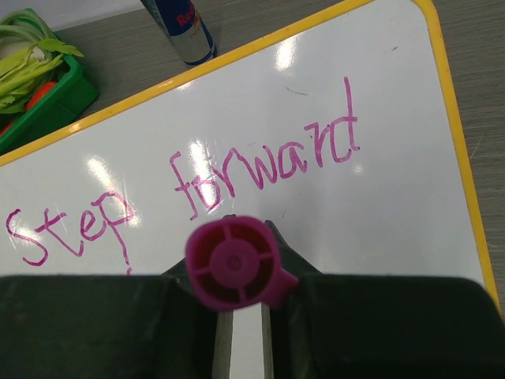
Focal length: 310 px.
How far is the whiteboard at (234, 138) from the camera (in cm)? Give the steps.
Actual size ≈ 25.5 cm
Edges: (60, 130), (465, 149)
Apparent size = sqrt((465 - 60)^2 + (149 - 130)^2) = 405 px
Distance = focal length * actual size / apparent size = 310 * 25.5 / 405 = 19.5 cm
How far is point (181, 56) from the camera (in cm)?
42.8
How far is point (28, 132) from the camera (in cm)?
45.2
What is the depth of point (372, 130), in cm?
18.6
